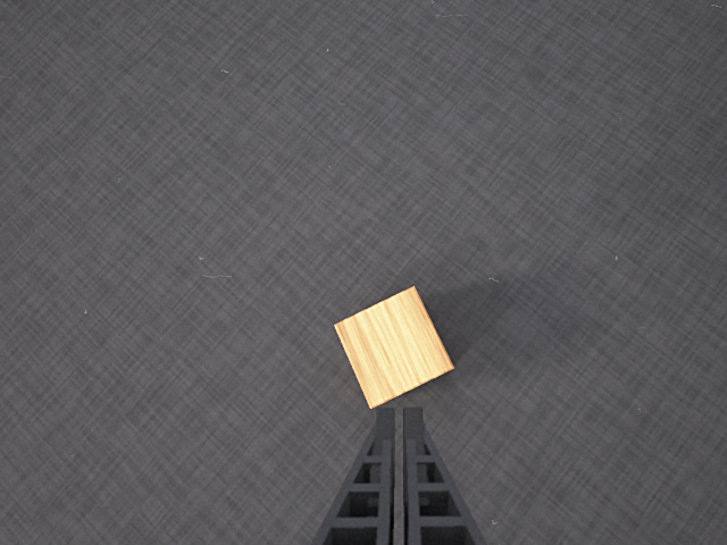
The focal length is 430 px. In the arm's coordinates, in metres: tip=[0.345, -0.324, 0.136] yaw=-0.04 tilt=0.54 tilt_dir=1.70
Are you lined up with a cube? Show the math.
Cube: at (393, 346)
Spot straight below the gripper: (419, 397)
Error right in the picture ~ -0.010 m
Error up in the picture ~ 0.026 m
Picture right, in the arm's axes = (cos(yaw), sin(yaw)) = (cos(-0.04), sin(-0.04)) = (0.999, -0.040)
Picture up, in the arm's axes = (-sin(yaw), cos(yaw)) = (0.040, 0.999)
Move = error right * picture right + error up * picture up = -0.010 * (0.999, -0.040) + 0.026 * (0.040, 0.999) = (-0.009, 0.026) m
Target = tip + move = (0.345, -0.324) + (-0.009, 0.026) = (0.336, -0.298) m
Length of the move = sqrt((-0.009)**2 + 0.026**2) = 0.028 m
Lined up (within 0.02 m)? 0.028 >= 0.02, so no
